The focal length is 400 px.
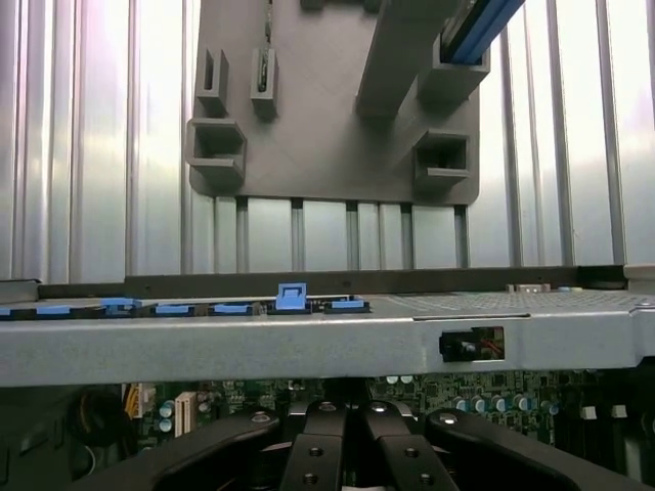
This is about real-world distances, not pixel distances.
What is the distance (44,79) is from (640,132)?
44.6 cm

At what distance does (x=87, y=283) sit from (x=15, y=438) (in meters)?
0.131

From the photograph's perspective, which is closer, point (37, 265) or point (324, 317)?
point (324, 317)

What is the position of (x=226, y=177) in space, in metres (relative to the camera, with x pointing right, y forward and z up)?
(-0.066, 0.268, 0.048)

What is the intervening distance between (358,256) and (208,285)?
10.6 centimetres

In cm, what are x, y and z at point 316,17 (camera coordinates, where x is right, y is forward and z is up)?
(-0.7, 29.6, 17.2)

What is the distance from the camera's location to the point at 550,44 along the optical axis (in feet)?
1.013

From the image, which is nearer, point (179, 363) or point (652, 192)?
point (179, 363)

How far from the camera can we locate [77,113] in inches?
11.37

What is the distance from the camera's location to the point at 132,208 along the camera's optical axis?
0.936 ft

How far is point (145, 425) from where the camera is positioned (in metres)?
0.256

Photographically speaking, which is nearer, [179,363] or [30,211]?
[179,363]

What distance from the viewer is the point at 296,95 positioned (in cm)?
29.1

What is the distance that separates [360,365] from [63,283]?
9.92 inches

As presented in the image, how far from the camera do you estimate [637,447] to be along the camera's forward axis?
26.0cm

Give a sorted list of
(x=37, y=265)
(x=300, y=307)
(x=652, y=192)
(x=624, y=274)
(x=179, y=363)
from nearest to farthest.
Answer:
(x=179, y=363) < (x=300, y=307) < (x=624, y=274) < (x=37, y=265) < (x=652, y=192)

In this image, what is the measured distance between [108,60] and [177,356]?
272 mm

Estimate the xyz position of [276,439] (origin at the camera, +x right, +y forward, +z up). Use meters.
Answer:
(-0.012, 0.098, -0.046)

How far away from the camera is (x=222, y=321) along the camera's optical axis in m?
0.119

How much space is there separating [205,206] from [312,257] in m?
0.085

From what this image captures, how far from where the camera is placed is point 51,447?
0.188 metres

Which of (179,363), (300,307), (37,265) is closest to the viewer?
(179,363)

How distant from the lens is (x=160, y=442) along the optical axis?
0.254 meters
